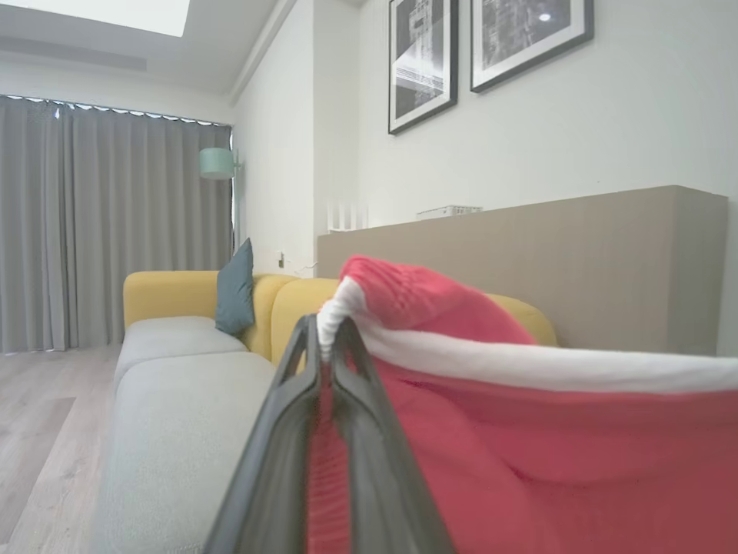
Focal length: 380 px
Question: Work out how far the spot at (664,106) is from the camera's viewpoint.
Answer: About 943 millimetres.

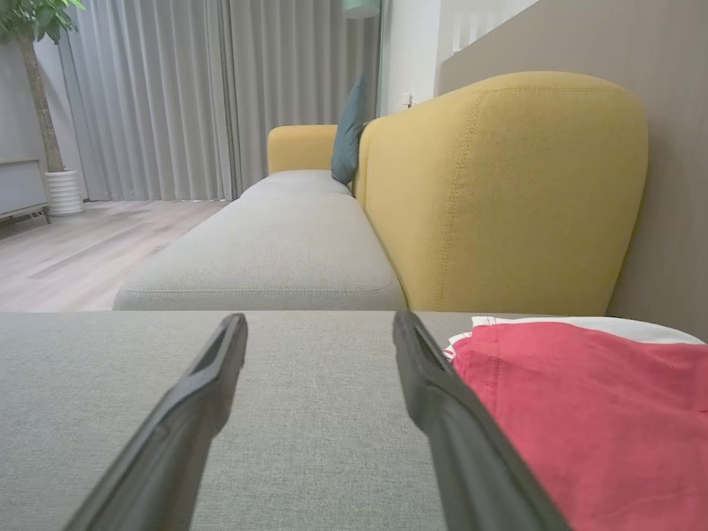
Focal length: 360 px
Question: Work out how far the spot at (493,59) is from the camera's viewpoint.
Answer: About 1185 millimetres.

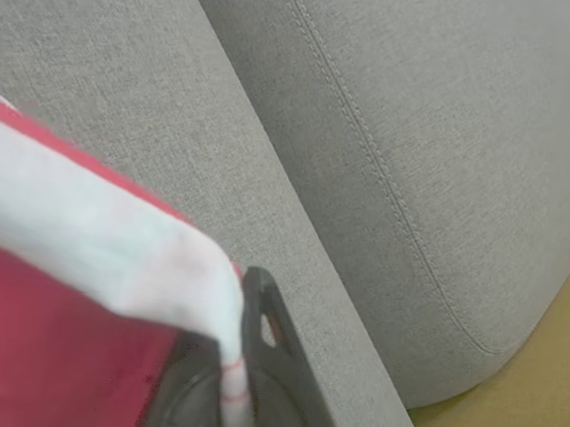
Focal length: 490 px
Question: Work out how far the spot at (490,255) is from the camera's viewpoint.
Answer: About 410 millimetres.

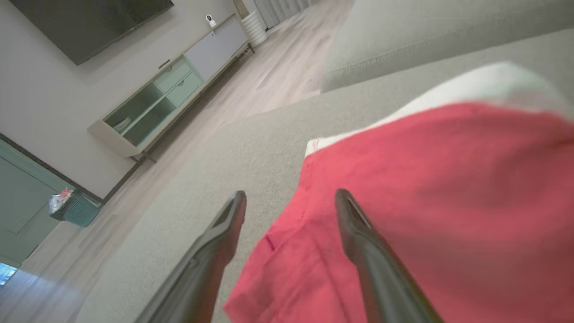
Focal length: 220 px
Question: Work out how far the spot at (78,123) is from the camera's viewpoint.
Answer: About 1720 millimetres.

